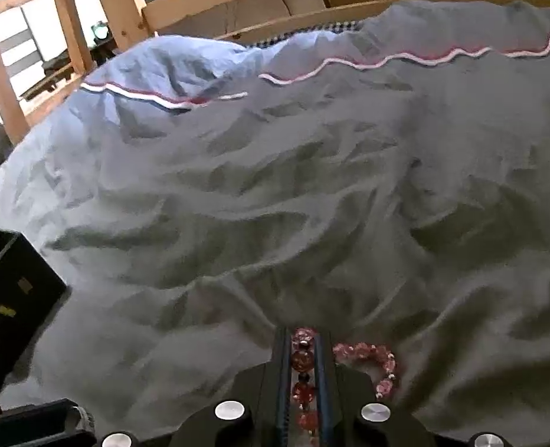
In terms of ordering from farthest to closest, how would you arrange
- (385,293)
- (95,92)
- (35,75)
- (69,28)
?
(35,75)
(69,28)
(95,92)
(385,293)

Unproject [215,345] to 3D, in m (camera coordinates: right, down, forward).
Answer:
(-0.032, 0.063, 0.181)

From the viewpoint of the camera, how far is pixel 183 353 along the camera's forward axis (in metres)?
0.18

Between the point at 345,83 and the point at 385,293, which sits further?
the point at 345,83

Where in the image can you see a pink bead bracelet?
(305, 392)

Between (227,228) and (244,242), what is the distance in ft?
0.05

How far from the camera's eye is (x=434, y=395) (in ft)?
0.41

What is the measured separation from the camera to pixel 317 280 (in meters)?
0.18

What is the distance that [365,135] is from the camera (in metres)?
0.23

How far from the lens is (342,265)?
0.18m

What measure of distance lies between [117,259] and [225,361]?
0.14 metres

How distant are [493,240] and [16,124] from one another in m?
0.80

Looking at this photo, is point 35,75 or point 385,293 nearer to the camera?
point 385,293

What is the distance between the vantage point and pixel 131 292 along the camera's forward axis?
0.764 feet

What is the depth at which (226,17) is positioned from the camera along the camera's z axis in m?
1.75

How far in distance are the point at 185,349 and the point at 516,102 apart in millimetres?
276

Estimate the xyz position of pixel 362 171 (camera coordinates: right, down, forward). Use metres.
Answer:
(0.051, -0.031, 0.210)

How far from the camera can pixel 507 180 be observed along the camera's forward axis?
165 mm
